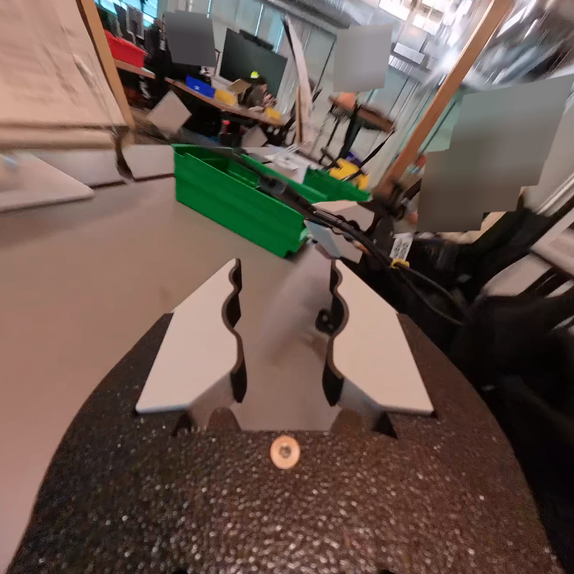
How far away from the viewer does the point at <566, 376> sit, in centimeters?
26.5 centimeters

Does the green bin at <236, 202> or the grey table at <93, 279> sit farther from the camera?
the green bin

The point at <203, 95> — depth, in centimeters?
272.1 centimeters

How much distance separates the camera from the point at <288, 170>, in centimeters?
123.8 centimeters

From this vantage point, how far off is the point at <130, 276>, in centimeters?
30.5 centimeters

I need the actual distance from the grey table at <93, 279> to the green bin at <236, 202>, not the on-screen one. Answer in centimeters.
26.4 centimeters

